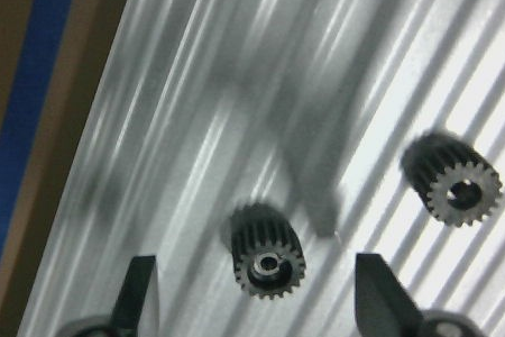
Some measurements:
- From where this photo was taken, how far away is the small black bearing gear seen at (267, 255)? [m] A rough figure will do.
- Maybe 0.16 m.
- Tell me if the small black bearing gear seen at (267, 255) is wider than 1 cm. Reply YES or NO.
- YES
